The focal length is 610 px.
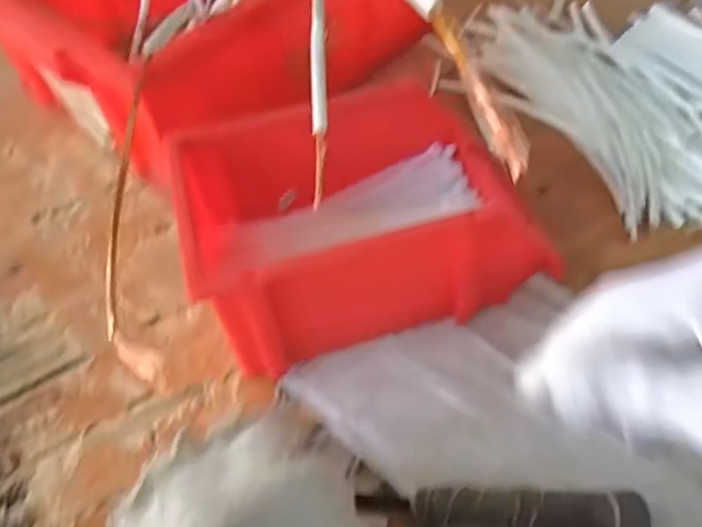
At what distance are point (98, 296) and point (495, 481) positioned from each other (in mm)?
334

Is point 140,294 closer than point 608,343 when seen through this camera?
No

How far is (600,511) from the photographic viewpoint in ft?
1.10

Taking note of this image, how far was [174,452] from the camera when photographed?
0.32 m

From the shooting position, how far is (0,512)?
388 mm

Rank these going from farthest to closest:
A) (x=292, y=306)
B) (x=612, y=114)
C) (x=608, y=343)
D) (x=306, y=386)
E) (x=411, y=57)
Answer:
1. (x=411, y=57)
2. (x=612, y=114)
3. (x=306, y=386)
4. (x=292, y=306)
5. (x=608, y=343)

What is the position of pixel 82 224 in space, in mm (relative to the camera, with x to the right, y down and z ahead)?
(-241, -35, 553)

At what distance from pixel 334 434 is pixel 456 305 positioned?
12.2 centimetres

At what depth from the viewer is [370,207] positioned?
517 millimetres

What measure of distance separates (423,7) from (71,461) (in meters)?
0.35

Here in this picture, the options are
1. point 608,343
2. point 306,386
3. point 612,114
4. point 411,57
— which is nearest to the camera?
point 608,343

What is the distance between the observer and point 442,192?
499mm

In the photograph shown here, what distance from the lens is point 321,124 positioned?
0.40m

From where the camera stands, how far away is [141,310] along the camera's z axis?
0.49 metres

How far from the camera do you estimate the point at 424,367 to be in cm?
42.6

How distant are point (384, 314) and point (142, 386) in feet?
0.59

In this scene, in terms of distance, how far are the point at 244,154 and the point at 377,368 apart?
0.637ft

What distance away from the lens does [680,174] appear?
0.52 metres

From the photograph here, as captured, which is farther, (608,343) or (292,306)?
(292,306)

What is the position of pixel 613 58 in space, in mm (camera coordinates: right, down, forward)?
(275, -214, 630)

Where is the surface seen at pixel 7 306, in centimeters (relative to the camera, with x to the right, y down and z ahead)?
(-27.5, 3.5, 49.5)

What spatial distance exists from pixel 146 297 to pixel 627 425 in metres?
0.38

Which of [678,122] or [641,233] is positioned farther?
[678,122]
